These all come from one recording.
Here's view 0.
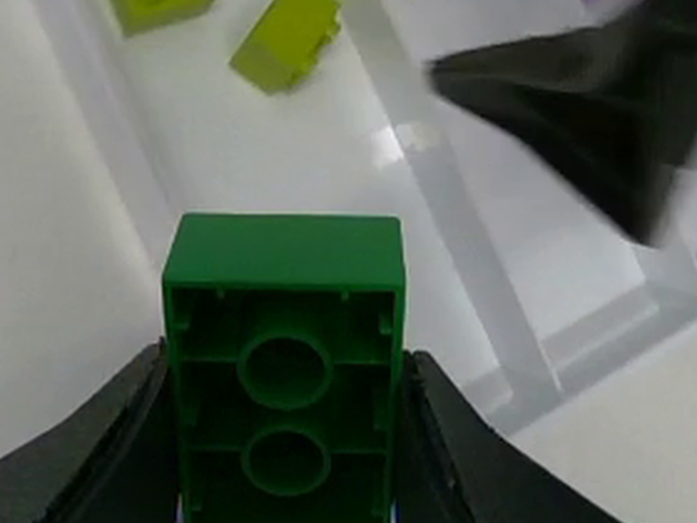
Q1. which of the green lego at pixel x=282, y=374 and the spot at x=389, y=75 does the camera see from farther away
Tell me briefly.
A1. The spot at x=389, y=75 sits farther back.

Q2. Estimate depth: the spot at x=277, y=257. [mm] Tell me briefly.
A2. 131 millimeters.

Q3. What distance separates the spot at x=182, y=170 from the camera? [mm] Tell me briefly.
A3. Estimated at 341 millimeters.

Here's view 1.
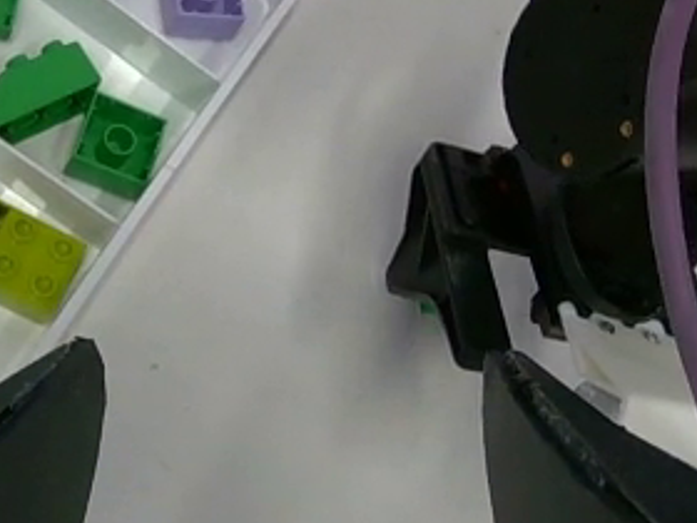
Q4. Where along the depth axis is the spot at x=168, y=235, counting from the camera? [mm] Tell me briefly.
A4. Its depth is about 418 millimeters.

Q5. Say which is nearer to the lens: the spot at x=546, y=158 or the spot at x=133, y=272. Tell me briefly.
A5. The spot at x=546, y=158, by the look of it.

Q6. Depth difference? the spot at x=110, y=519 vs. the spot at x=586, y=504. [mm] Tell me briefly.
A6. 282 millimeters behind.

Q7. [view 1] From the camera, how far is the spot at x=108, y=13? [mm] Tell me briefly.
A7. Depth: 406 millimeters.

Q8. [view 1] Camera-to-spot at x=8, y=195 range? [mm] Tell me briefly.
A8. I'd say 386 millimeters.

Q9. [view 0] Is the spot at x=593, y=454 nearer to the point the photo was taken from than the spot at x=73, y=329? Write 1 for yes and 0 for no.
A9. 0

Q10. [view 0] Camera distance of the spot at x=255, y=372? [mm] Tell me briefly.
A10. I'd say 135 millimeters.

